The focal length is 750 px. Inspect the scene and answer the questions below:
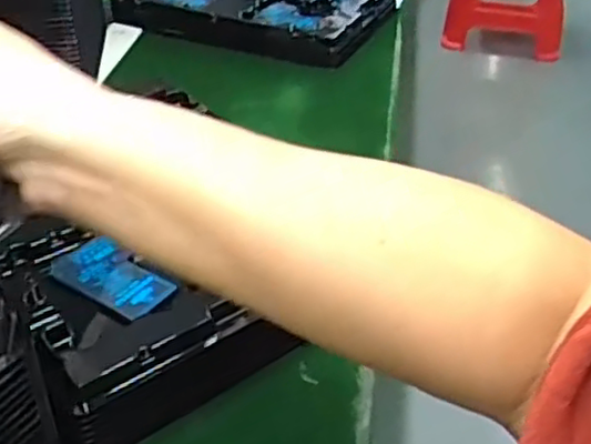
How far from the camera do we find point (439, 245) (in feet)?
0.953

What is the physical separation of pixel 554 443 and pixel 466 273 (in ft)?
0.223

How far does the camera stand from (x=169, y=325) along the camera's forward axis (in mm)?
426

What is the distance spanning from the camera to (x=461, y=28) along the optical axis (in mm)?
2835

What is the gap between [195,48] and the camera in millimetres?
867

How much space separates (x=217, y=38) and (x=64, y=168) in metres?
0.597

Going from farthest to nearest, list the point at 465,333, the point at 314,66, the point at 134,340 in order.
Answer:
the point at 314,66
the point at 134,340
the point at 465,333

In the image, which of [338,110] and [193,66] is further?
[193,66]

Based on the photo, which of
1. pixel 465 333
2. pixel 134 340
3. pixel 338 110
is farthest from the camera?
pixel 338 110

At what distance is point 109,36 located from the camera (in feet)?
2.877

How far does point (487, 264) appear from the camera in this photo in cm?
28.7

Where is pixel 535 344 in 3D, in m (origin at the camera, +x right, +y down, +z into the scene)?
(0.092, 0.047, 0.287)

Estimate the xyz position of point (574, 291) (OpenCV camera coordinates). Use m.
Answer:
(0.108, 0.027, 0.286)

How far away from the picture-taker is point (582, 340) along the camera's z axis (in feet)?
0.850

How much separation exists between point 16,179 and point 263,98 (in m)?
0.467

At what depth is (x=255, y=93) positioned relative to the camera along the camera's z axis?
76.1 cm

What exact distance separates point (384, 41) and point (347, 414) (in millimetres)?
532

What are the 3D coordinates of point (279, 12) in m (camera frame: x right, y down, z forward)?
(-0.018, -0.240, 0.861)

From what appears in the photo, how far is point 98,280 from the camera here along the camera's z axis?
18.13 inches

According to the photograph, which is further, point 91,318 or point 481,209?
point 91,318

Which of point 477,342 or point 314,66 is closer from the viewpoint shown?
point 477,342

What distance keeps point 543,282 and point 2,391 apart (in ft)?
0.729

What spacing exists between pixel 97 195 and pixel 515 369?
0.178 metres
